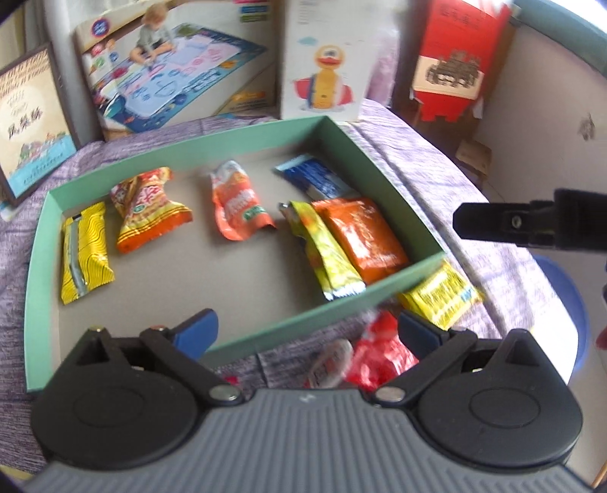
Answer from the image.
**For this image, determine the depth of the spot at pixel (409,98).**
31 inches.

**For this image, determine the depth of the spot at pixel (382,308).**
10 inches.

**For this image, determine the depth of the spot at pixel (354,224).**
11 inches.

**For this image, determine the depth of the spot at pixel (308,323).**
8 inches.

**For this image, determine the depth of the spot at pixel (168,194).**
12 inches.

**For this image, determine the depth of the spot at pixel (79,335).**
8 inches.

